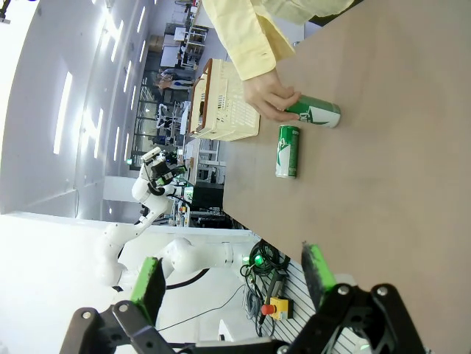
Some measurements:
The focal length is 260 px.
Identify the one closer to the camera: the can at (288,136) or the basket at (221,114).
The can sits closer.
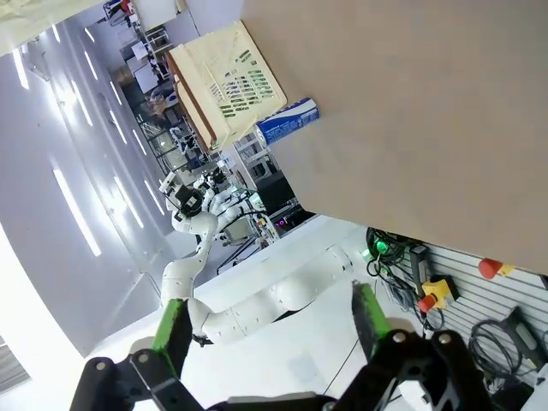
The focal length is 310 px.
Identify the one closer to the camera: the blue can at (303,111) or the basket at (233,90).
The blue can sits closer.
